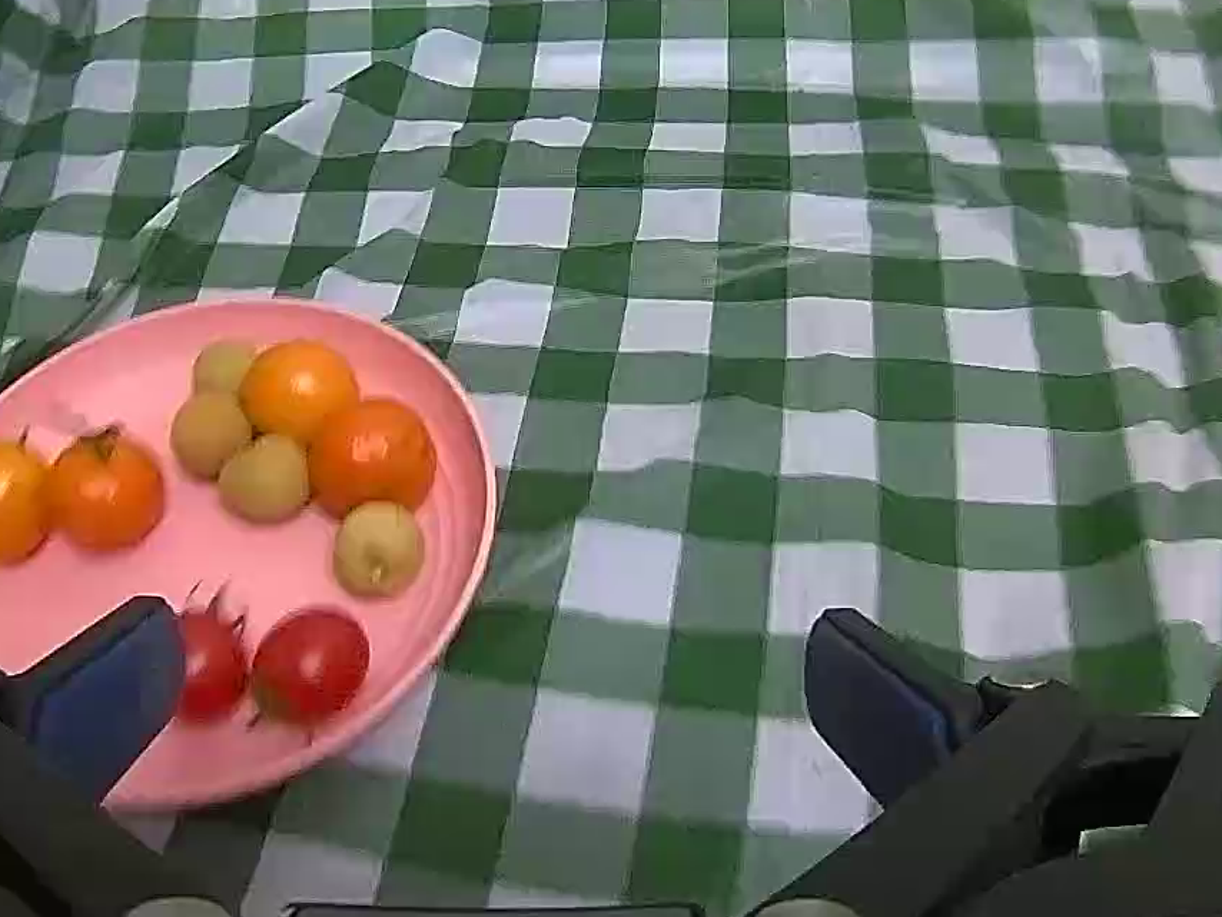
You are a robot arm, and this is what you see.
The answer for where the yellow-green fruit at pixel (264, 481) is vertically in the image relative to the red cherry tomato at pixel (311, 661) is up.
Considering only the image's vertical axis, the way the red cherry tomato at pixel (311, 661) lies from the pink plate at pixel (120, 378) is down.
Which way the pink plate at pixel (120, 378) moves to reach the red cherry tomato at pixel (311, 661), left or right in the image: right.
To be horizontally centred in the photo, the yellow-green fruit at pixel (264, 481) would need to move right.
